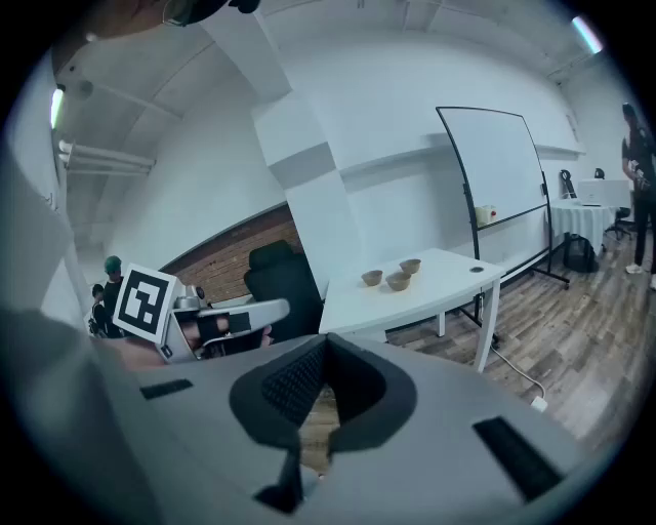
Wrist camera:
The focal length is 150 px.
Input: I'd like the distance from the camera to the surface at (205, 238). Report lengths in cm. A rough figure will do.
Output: 124cm
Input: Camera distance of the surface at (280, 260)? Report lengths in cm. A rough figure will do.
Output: 117cm
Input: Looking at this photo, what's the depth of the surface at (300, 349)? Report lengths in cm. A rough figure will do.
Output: 8cm
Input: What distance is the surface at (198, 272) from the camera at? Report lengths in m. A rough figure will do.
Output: 1.49m
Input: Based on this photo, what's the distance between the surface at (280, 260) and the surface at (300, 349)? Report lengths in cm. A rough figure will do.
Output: 114cm
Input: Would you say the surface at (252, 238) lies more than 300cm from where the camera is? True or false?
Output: false
